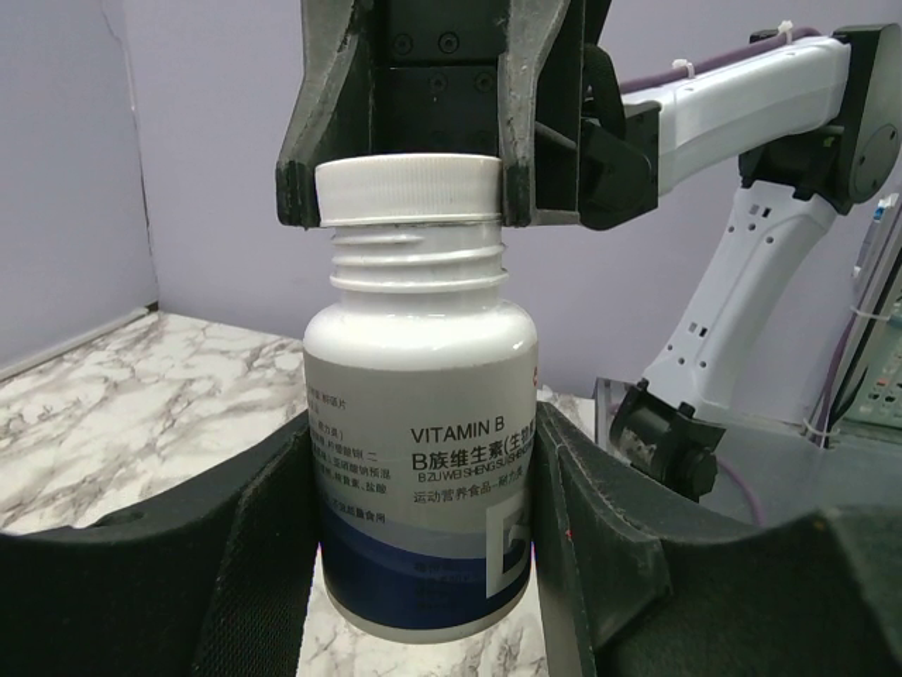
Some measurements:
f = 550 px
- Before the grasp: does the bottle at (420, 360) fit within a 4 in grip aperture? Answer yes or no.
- yes
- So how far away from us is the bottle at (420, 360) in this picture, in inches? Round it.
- Close to 4 in.
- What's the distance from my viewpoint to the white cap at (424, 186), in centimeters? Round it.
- The white cap at (424, 186) sits about 10 cm away.
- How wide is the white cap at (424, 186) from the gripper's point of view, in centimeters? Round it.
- Roughly 1 cm.
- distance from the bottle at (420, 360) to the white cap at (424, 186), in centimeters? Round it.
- Straight line: 3 cm.
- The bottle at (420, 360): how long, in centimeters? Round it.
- It's 10 cm long.
